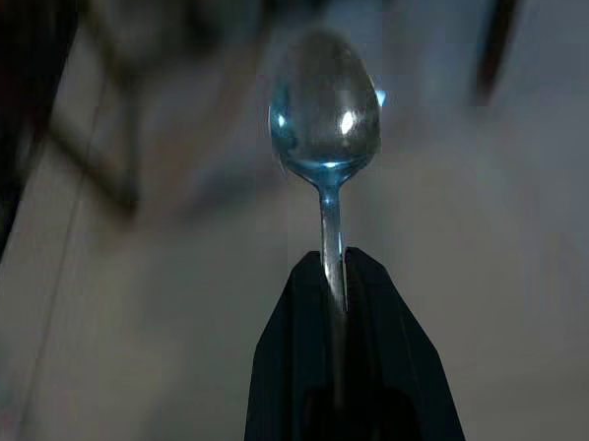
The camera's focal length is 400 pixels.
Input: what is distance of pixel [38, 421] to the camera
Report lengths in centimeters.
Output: That's 82.4cm.
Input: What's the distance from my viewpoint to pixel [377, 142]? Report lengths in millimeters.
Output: Estimated at 128mm.
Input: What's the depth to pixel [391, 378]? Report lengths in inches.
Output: Around 2.7in.
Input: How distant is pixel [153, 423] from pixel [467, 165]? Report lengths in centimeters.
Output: About 84.2cm, straight-line.
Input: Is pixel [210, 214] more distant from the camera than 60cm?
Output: yes
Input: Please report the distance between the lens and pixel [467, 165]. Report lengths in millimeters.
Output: It's roughly 884mm from the lens.
